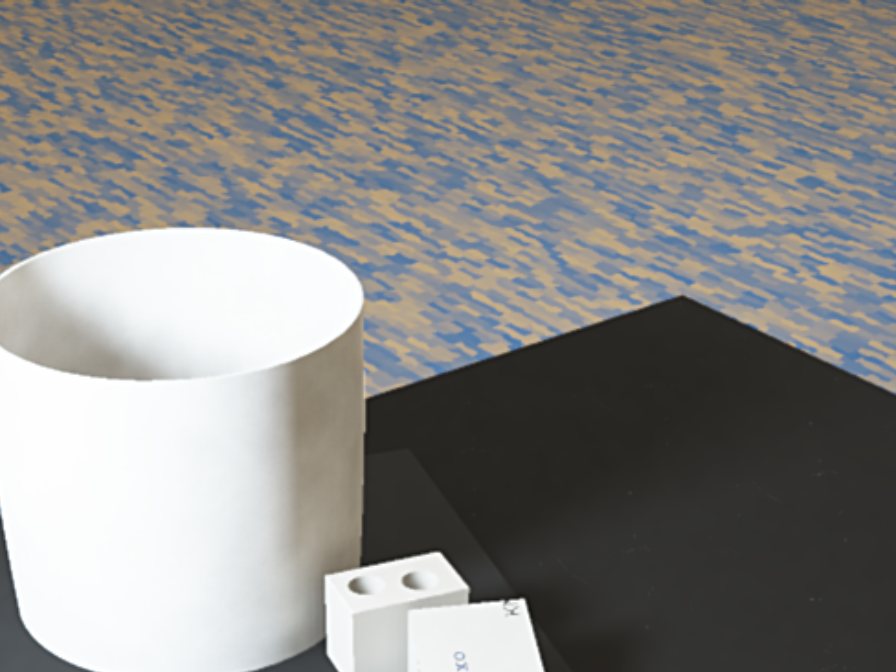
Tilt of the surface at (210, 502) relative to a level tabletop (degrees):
89°
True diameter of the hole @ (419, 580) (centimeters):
2.0 cm
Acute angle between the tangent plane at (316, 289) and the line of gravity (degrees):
0°
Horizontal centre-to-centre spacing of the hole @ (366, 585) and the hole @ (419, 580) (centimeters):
2.9 cm
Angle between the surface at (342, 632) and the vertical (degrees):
0°
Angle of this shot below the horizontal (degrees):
25°
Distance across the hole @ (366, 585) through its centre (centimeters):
2.0 cm
